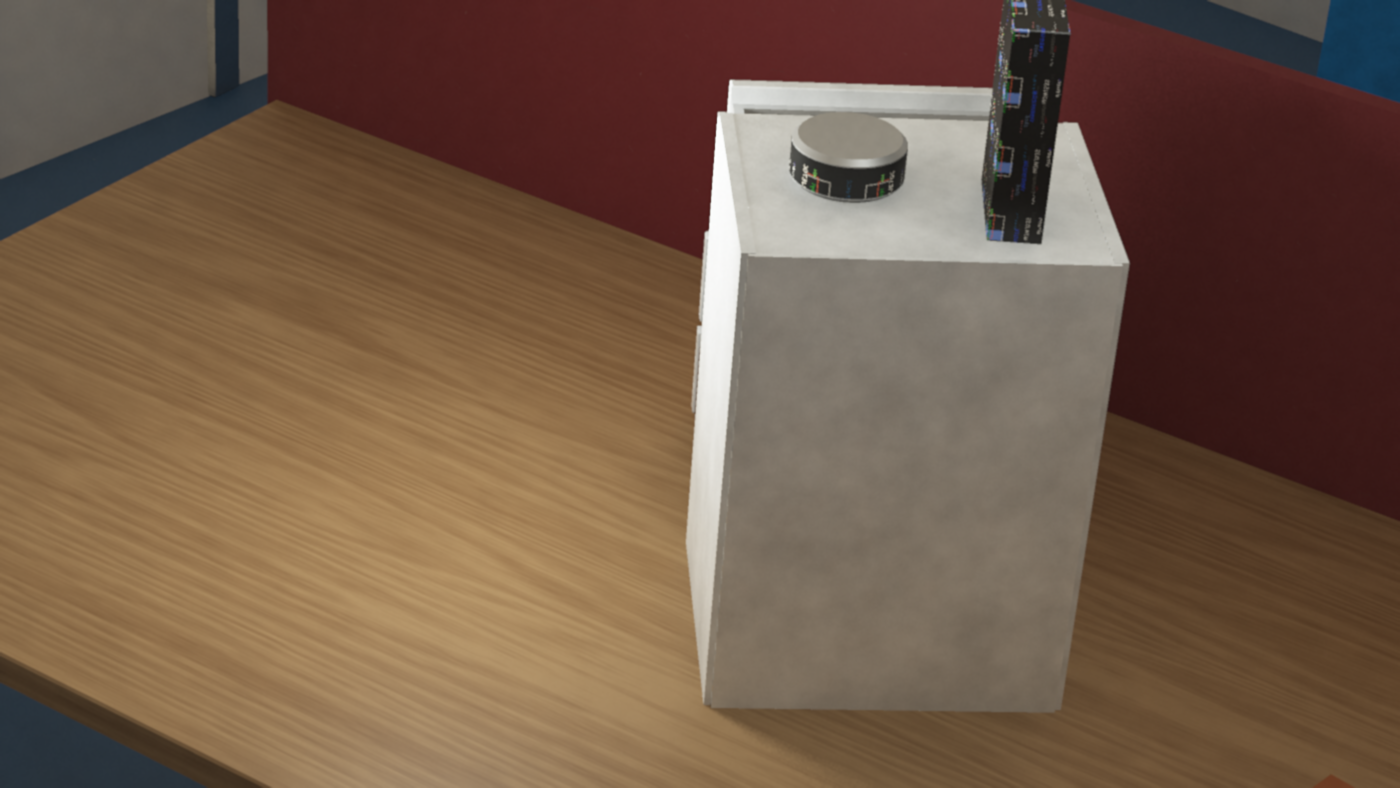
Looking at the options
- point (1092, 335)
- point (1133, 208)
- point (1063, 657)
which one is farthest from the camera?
point (1133, 208)

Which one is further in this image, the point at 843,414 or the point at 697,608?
the point at 697,608

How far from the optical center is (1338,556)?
2661 millimetres

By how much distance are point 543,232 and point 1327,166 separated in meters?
0.800

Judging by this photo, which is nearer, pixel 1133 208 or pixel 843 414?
pixel 843 414

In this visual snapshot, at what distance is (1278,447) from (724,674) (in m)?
0.615

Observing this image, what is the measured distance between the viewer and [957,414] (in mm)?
2300

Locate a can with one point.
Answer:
[848, 157]

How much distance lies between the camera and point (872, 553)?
2.358 meters

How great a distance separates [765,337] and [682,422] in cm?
52.7

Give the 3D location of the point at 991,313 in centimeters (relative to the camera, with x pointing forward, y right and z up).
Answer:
(225.8, 20.7, 5.7)

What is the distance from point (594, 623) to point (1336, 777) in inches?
23.08

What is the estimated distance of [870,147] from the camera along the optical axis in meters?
2.300

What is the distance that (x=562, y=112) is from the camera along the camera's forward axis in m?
3.055

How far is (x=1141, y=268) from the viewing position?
108.51 inches

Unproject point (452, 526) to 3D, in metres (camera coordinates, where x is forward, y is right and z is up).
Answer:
(2.612, -0.203, -0.109)

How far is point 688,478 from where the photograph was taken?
2698mm

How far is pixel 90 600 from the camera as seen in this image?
98.02 inches
